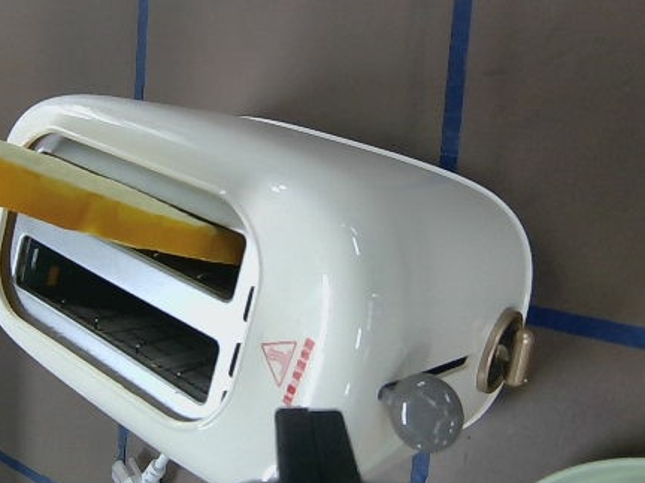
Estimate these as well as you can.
the grey round knob located at (426, 412) grasp width ... 0.02 meters
distance camera to the grey round knob located at (426, 412) ... 0.22 meters
